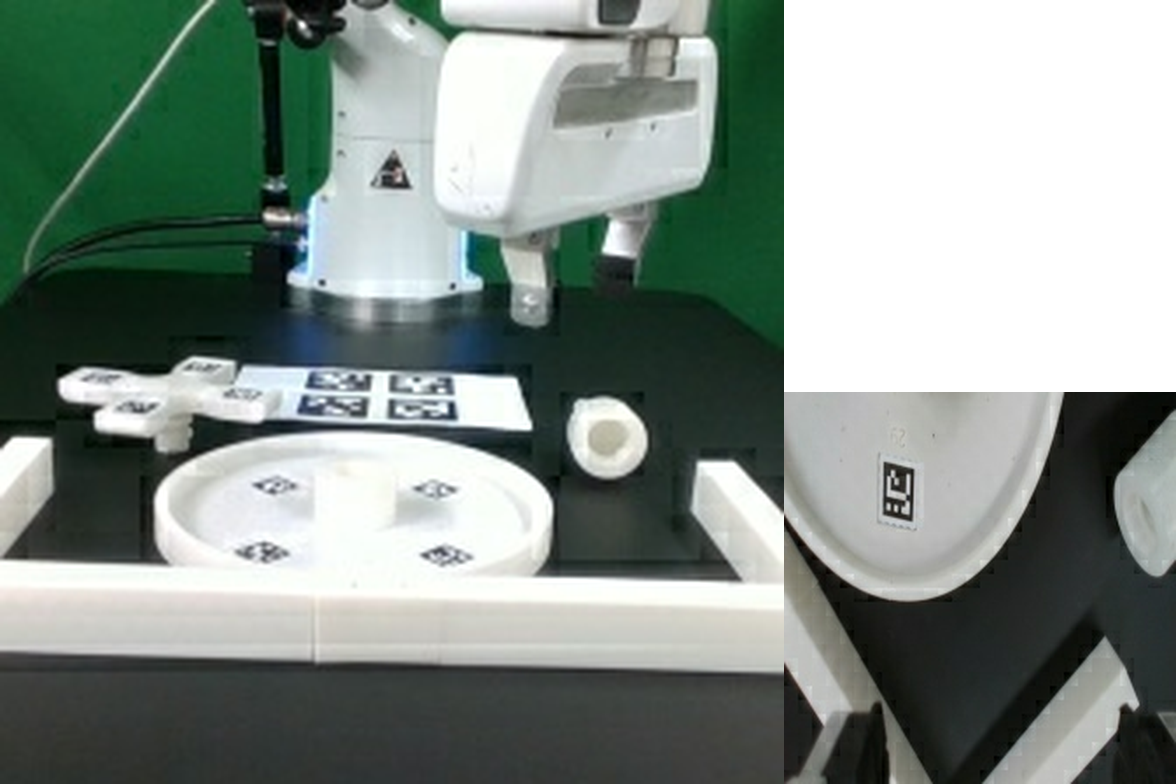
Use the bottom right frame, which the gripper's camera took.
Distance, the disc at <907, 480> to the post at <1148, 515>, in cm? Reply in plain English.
The distance separating the disc at <907, 480> and the post at <1148, 515> is roughly 15.3 cm.
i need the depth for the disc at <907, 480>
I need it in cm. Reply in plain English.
Seen from the camera, the disc at <907, 480> lies at a depth of 17.8 cm.
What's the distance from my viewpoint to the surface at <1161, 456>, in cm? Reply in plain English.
The surface at <1161, 456> has a depth from the camera of 15.9 cm.
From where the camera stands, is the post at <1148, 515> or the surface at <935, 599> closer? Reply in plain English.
Of the post at <1148, 515> and the surface at <935, 599>, the one in front from the camera's view is the post at <1148, 515>.
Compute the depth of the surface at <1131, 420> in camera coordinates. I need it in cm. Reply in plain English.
The camera is separated from the surface at <1131, 420> by 18.6 cm.
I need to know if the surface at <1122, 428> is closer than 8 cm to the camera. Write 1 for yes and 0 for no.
0
